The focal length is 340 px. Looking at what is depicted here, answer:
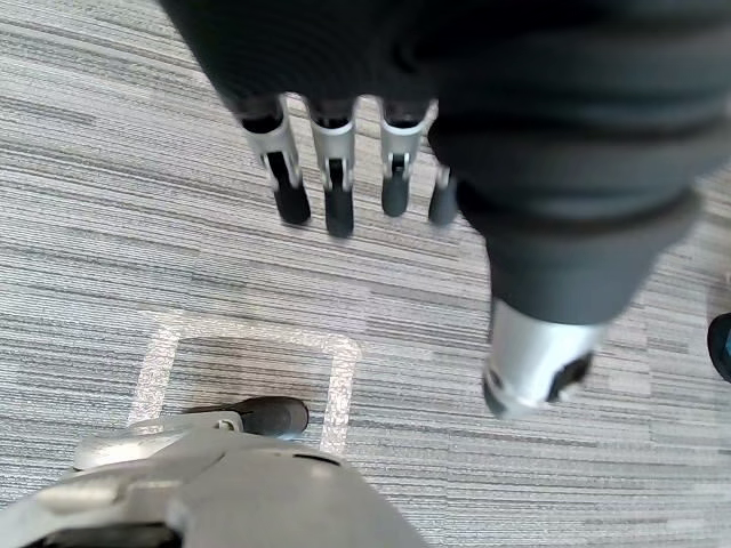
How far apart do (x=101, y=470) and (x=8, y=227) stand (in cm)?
54.8

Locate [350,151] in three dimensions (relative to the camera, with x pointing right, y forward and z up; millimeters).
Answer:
(-11, 153, 59)

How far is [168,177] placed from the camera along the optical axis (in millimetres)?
554

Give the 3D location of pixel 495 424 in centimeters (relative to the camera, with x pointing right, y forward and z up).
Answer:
(21.8, 62.8, -25.6)

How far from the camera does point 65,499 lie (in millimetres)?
120

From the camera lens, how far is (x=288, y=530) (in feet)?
0.327

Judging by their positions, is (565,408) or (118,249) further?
(565,408)

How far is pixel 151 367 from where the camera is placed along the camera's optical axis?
506 millimetres

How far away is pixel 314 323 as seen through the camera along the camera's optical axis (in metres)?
0.575

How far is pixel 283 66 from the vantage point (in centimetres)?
6.1

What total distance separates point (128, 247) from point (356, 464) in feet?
1.606

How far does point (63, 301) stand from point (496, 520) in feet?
2.518

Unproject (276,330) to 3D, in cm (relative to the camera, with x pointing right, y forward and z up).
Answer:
(-16.0, 55.8, -7.5)

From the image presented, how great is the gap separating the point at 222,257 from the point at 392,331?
30.9 centimetres

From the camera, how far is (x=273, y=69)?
2.45 inches

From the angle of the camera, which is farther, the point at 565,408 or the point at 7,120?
the point at 565,408

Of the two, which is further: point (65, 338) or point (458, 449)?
point (458, 449)

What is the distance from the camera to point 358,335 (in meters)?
0.591

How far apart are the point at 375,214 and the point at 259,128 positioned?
1.752ft

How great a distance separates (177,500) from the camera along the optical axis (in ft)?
0.381

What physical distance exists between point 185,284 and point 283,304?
0.151 m
